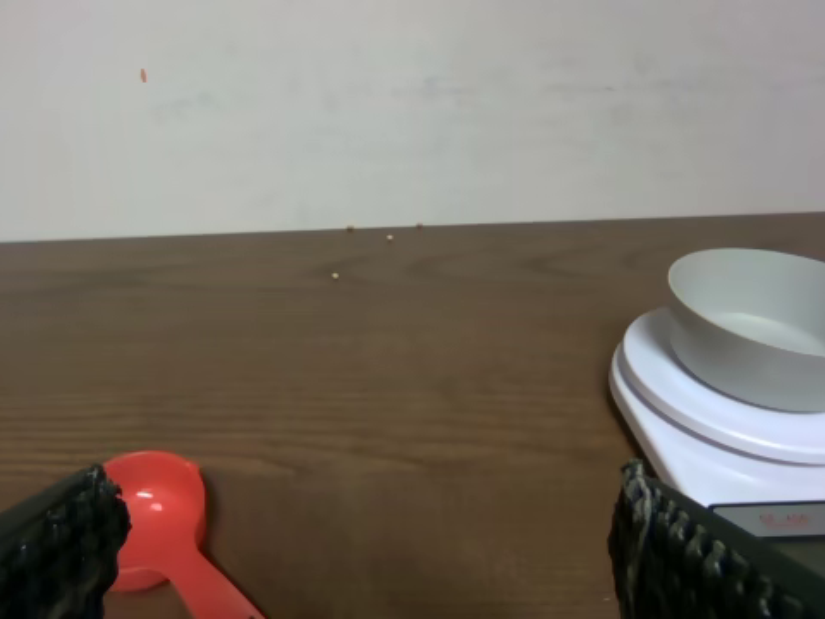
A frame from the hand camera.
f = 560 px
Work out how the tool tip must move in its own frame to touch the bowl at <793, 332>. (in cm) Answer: Measured from the fingertips in gripper coordinates, the bowl at <793, 332> lies 26.5 centimetres to the right, 9.3 centimetres down and 23.6 centimetres forward.
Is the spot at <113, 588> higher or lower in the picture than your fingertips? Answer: The spot at <113, 588> is lower in the picture.
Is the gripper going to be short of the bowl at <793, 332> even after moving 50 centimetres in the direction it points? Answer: No
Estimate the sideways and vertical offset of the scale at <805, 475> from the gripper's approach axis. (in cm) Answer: The gripper should go 21.6 centimetres to the right and 12.3 centimetres down.
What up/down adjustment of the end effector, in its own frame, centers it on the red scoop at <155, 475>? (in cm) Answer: It's 13.0 centimetres down in the gripper's frame.
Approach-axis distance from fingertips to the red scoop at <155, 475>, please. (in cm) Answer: It's 14.8 centimetres.
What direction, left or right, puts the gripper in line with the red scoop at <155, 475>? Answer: The answer is left.
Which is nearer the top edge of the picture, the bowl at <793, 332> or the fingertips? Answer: The bowl at <793, 332> is nearer the top of the picture than the fingertips.
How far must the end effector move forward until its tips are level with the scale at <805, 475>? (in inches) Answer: 5.6 inches forward.
